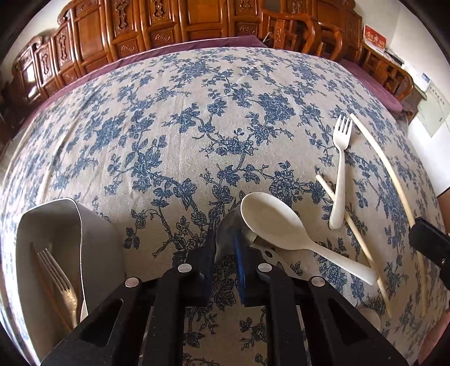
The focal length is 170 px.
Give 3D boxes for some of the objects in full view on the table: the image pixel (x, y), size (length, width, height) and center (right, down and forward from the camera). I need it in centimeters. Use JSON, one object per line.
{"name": "white plastic spoon", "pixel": [266, 215], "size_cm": [15.5, 3.4, 1.6], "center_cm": [7.7, 5.6, 11.4]}

